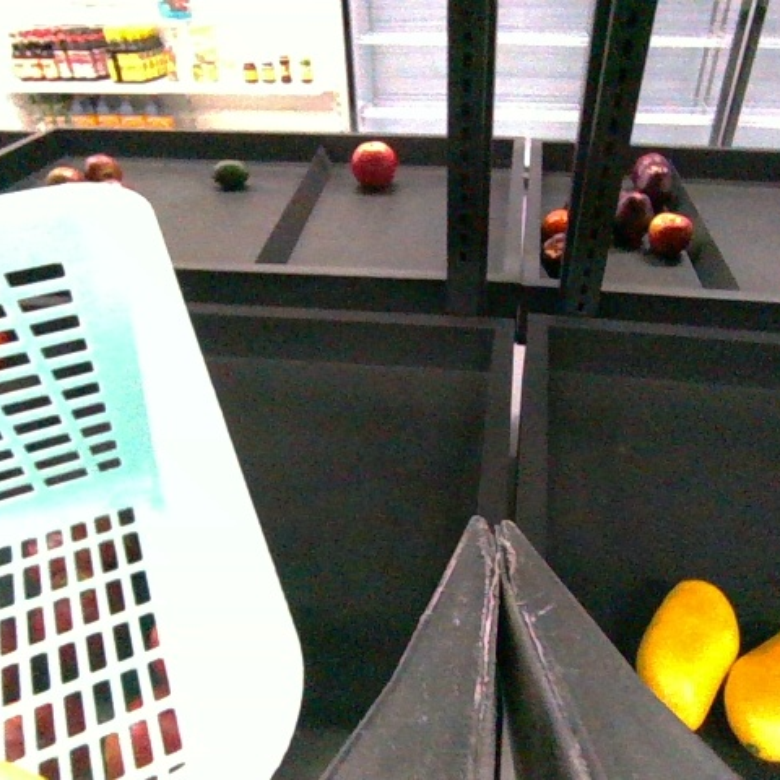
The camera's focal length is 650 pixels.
Any idea how wide the red apple at (374,161) is (metres)? Number only. Answer: 0.093
How far off is the yellow mango at (691,637) from whoever took this picture (metres)? Number only. Answer: 0.487
What's the range from the camera to the red apple at (374,161) (metres)? Number only. Answer: 1.307
